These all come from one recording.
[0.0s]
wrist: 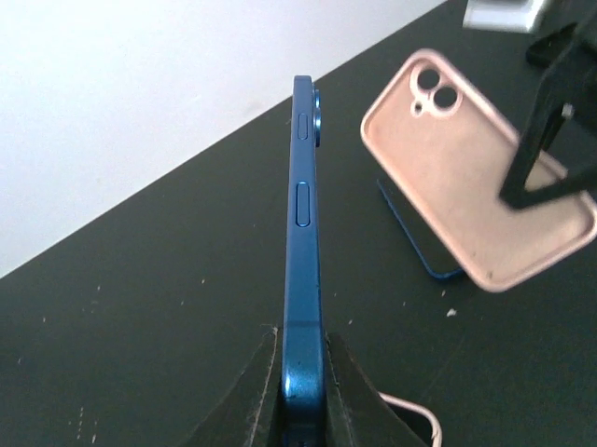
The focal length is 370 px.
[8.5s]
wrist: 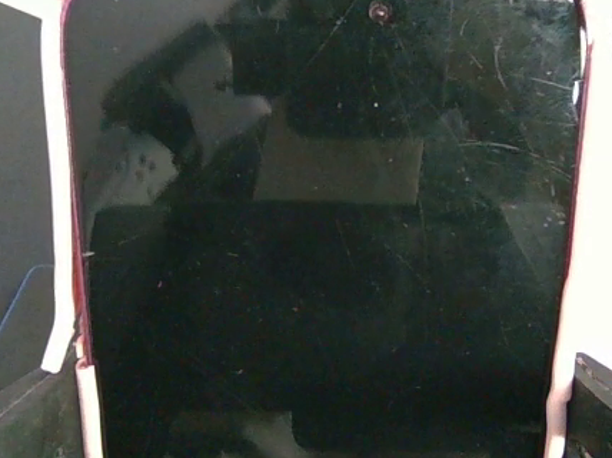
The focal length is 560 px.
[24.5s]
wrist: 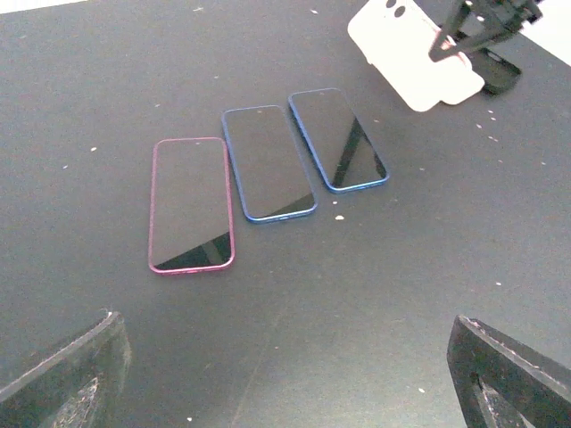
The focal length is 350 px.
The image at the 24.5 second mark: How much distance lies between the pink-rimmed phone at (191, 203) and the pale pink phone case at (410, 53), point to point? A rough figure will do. around 318 millimetres
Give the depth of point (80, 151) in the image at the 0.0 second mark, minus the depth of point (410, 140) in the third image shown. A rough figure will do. 134 millimetres
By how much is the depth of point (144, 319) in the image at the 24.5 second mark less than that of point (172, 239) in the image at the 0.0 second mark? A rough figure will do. 213 millimetres
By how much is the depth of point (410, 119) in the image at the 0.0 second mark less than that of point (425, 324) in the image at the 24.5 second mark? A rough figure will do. 39 millimetres
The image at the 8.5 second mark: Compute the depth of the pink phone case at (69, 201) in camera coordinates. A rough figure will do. around 84 millimetres
